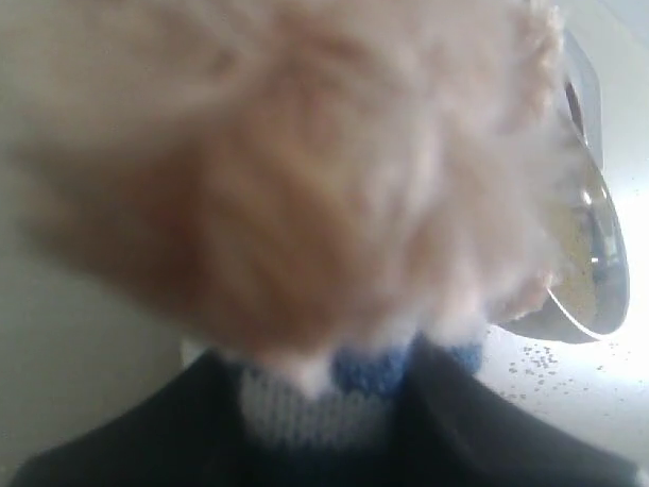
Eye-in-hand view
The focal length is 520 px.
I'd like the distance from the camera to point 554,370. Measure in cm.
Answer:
Approximately 34.1 centimetres.
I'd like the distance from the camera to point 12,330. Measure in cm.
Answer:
Approximately 14.5 centimetres.
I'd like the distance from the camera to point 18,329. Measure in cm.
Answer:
Approximately 14.6 centimetres.
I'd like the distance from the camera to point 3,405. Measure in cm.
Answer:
Approximately 14.0 centimetres.
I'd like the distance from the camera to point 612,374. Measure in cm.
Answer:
Approximately 39.5 centimetres.
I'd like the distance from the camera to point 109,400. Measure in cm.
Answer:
Approximately 15.6 centimetres.
